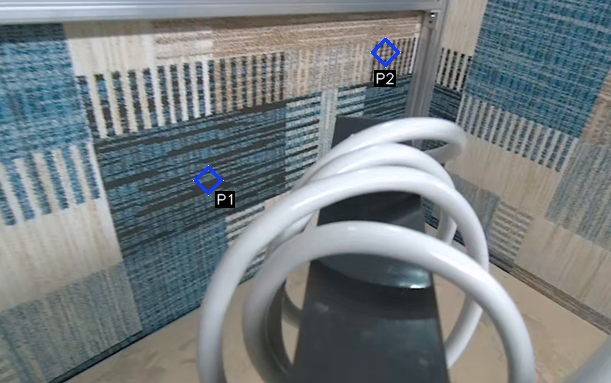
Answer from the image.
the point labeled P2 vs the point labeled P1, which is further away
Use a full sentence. Comparing how far the point labeled P2 and the point labeled P1 are from the camera, the farther is the point labeled P2.
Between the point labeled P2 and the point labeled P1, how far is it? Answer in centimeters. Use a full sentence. The point labeled P2 lies at a distance from the point labeled P1 of about 35.2 centimeters.
